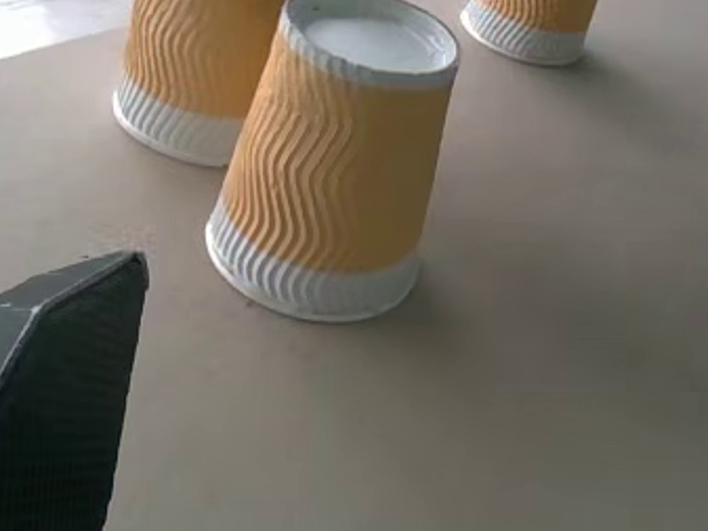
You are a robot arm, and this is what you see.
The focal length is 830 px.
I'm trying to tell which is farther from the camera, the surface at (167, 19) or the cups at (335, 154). surface at (167, 19)
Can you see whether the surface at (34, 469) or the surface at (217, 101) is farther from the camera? surface at (217, 101)
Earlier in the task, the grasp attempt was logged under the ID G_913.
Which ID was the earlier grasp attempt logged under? The grasp attempt was logged under the ID G_913.
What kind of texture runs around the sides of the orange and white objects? Wavy, rippled ridges
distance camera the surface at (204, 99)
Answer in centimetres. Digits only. 29
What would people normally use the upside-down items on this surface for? Drinking hot beverages
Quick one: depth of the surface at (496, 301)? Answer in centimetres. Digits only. 28
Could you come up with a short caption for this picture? Upside-down paper cups on a plain tabletop
